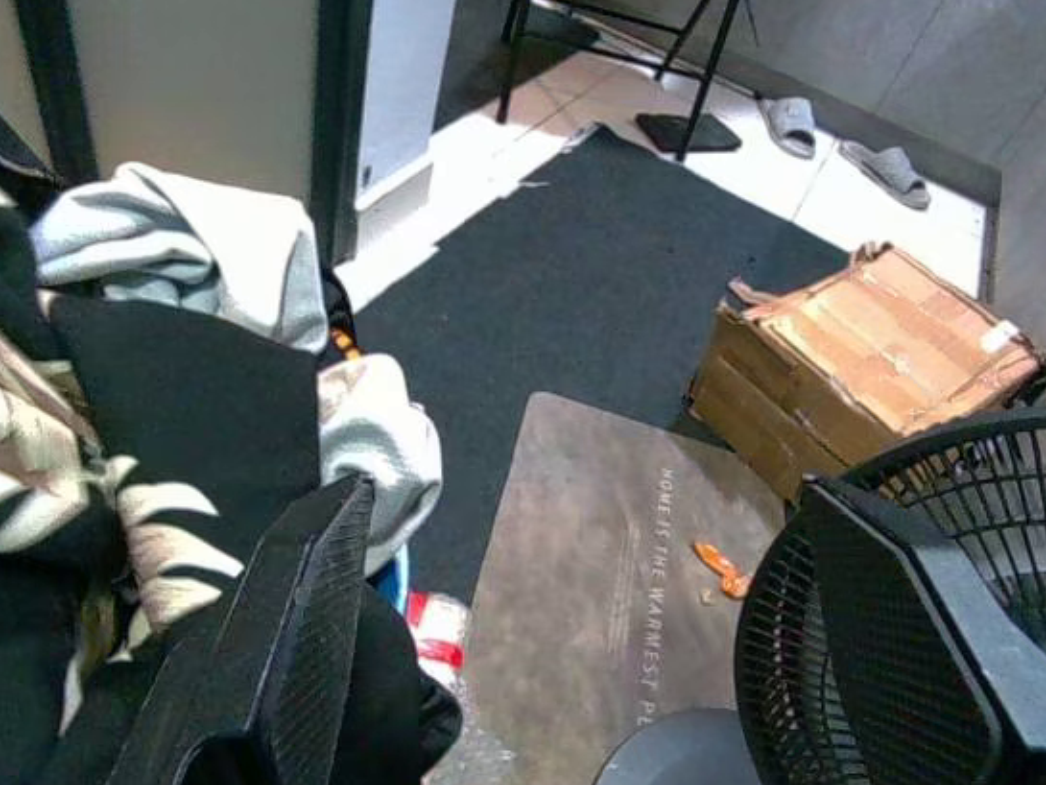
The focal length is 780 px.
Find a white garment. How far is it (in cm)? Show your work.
Pixel: (377, 434)
Edge pixels: (336, 364), (414, 531)
Size in pixels = sqrt((414 - 336)^2 + (531 - 364)^2) = 184 px
Real size: about 5.9 cm
Depth = focal length * real size / size in pixels = 780 * 5.9 / 184 = 25.0 cm
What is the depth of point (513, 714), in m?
0.77
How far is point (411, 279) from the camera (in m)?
1.14
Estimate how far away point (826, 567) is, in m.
0.10
